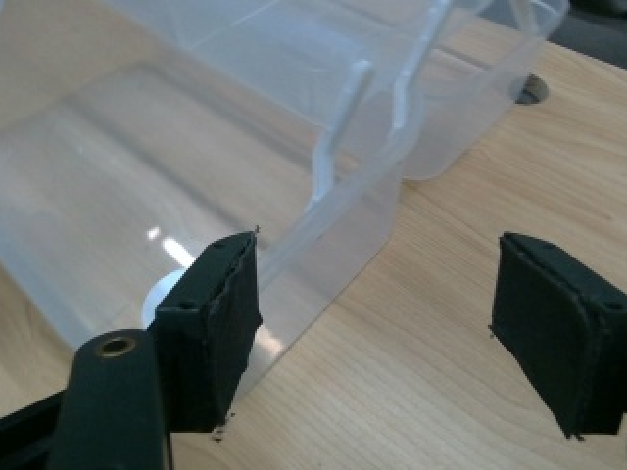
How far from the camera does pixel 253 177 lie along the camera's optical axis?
32.0 cm

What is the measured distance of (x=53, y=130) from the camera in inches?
14.18

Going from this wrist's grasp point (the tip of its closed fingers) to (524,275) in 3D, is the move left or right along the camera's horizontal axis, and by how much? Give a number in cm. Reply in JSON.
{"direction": "right", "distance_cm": 2.8}

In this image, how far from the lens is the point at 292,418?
0.221 m

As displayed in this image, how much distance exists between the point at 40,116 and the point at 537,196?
404 mm

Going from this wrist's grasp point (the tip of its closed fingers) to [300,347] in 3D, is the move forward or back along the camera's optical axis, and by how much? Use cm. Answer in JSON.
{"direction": "forward", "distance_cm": 13.1}

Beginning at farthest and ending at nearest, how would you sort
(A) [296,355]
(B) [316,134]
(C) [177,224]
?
1. (B) [316,134]
2. (C) [177,224]
3. (A) [296,355]

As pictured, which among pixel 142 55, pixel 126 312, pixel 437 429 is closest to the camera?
pixel 437 429

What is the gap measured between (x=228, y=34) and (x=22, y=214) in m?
0.228

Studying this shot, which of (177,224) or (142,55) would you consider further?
(142,55)

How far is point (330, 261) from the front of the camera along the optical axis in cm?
23.6

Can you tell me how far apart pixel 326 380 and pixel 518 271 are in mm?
164

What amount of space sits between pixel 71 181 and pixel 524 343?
334mm

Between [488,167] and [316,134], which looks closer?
[488,167]

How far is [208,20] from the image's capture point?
40.6 centimetres

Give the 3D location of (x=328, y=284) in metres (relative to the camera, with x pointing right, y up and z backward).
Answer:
(0.009, -0.029, -0.247)

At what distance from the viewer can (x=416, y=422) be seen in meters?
0.216

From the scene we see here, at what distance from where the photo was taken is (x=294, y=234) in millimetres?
170

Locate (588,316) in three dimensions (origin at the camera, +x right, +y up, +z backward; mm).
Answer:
(45, -13, -67)

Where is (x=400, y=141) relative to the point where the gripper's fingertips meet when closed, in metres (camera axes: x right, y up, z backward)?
(0.025, 0.049, -0.083)

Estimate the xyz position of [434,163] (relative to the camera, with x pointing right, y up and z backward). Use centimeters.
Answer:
(8.9, 5.2, -30.7)

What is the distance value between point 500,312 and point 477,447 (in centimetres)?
14.6

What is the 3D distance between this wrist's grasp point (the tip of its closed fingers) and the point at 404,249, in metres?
0.171

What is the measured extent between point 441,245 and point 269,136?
0.536ft

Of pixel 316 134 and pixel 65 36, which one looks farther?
pixel 65 36

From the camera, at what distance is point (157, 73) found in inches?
15.75

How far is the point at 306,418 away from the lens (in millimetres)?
221
